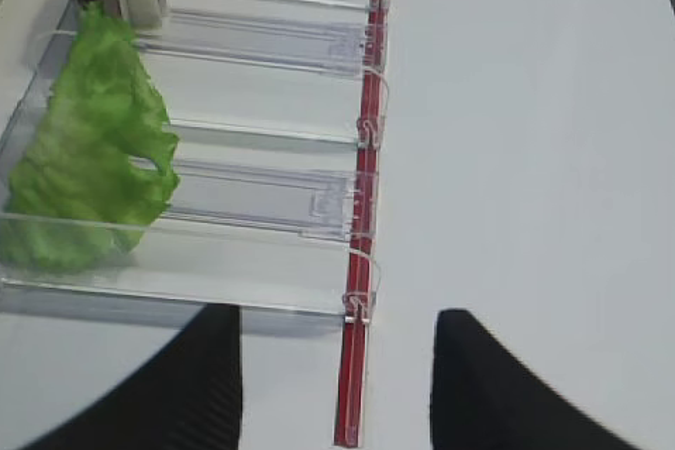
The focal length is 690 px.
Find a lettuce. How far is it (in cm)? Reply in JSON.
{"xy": [90, 165], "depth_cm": 29.0}
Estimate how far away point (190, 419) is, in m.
0.08
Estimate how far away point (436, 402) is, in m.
0.12
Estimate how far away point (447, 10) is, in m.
0.45
